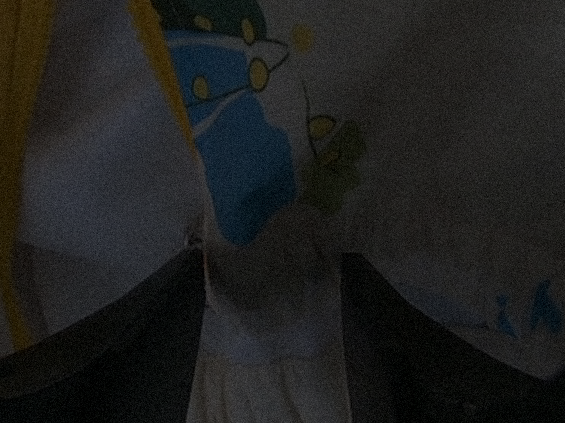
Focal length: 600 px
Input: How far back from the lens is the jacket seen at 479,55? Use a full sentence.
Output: Measured from the camera, the jacket seen at 479,55 is 5.3 inches away.
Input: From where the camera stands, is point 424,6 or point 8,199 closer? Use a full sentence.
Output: Between point 424,6 and point 8,199, the one more in the foreground is point 424,6.
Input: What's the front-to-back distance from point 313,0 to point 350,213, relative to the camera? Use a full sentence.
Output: Subtracting the depth of point 313,0 from that of point 350,213 gives 0.9 inches.
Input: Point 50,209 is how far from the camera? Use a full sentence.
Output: The estimated depth of point 50,209 from the camera is 7.2 inches.
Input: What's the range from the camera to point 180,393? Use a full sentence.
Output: The depth at point 180,393 is 4.9 inches.
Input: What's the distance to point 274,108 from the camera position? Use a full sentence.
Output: The range from the camera to point 274,108 is 5.5 inches.
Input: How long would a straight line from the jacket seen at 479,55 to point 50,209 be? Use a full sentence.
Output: In the real scene, the jacket seen at 479,55 and point 50,209 are separated by 5.1 inches, point to point.
